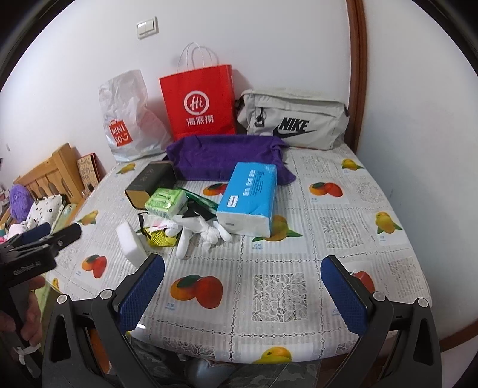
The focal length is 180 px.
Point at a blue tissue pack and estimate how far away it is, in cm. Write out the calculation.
Location: (249, 197)
Opposite edges: (223, 196), (274, 201)
Apparent size = √((274 − 223)² + (201 − 196)²) = 51 px
True size ≈ 8.9 cm
Depth = focal length × true size ÷ apparent size = 180 × 8.9 ÷ 51 = 31.4 cm
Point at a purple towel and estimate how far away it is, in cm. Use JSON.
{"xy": [221, 155], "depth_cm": 54.3}
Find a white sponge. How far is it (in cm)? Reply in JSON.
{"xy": [131, 241], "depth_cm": 26.1}
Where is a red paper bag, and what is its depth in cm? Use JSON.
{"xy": [199, 104], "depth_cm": 53.0}
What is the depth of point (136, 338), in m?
0.187
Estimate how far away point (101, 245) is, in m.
0.317
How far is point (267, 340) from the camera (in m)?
0.190
